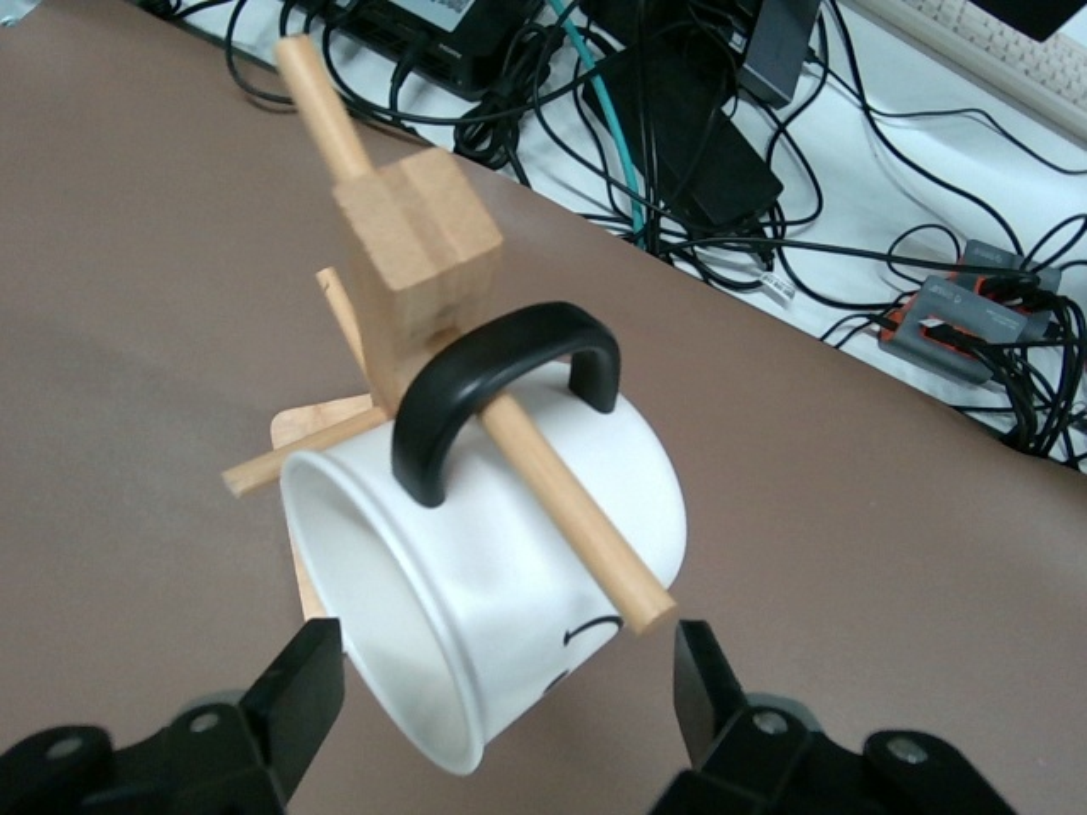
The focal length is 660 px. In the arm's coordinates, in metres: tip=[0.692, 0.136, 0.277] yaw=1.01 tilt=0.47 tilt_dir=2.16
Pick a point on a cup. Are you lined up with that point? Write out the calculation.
Cup: pixel (510, 561)
Where the gripper would land: (507, 663)
Error right in the picture ≈ -0.003 m
Error up in the picture ≈ 0.023 m
Picture right, in the arm's axes = (cos(yaw), sin(yaw)) = (cos(1.01), sin(1.01)) = (0.532, 0.847)
Picture up, in the arm's axes = (-sin(yaw), cos(yaw)) = (-0.847, 0.532)
Move = error right * picture right + error up * picture up = -0.003 * (0.532, 0.847) + 0.023 * (-0.847, 0.532) = (-0.021, 0.010) m
Goal = tip + move = (0.692, 0.136) + (-0.021, 0.010) = (0.671, 0.146) m
Distance to move = sqrt((-0.021)^2 + 0.010^2) = 0.023 m
Lined up (within 0.02 m)? 0.023 >= 0.02, so no
